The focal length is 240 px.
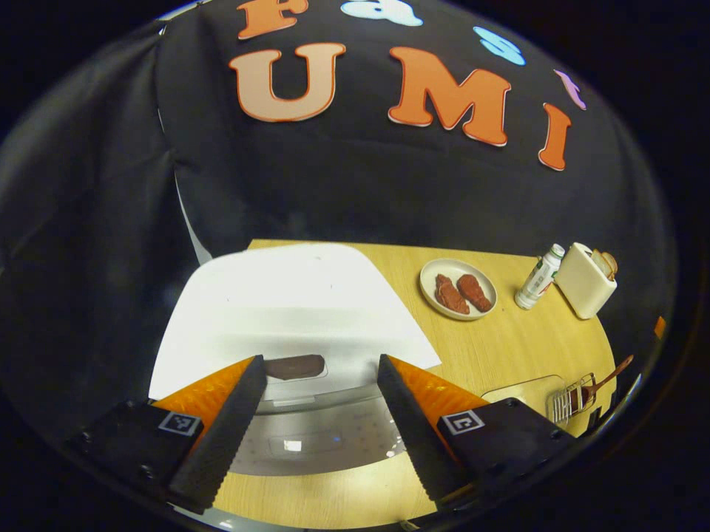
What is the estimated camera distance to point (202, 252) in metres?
0.820

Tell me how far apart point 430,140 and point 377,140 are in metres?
0.145

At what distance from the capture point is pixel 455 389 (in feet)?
0.342

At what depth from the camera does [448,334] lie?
420mm

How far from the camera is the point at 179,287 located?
0.695 metres

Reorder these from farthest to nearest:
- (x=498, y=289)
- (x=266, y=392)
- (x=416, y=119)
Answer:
(x=498, y=289)
(x=416, y=119)
(x=266, y=392)

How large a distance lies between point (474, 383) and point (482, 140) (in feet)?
2.178

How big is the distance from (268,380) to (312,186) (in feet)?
2.038

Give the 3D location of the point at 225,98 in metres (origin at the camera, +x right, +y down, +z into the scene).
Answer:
(-0.344, -0.561, 0.439)

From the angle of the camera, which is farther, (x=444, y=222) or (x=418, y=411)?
(x=444, y=222)

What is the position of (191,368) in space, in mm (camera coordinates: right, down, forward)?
(-132, 99, 144)

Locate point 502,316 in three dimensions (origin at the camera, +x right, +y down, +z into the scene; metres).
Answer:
(0.348, 0.129, 0.462)

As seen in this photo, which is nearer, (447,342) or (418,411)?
(418,411)

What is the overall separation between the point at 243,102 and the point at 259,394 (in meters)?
0.730

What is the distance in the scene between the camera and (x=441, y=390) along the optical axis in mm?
105

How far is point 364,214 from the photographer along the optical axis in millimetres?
708

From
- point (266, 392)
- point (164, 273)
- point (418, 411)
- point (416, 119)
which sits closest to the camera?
point (418, 411)

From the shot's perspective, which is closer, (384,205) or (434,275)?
(434,275)

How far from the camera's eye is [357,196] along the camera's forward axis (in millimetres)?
666

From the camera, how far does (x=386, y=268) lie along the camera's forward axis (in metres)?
0.592

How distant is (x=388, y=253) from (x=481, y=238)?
0.369 m

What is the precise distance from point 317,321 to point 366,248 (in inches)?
18.80

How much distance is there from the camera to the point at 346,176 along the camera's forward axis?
2.039 feet
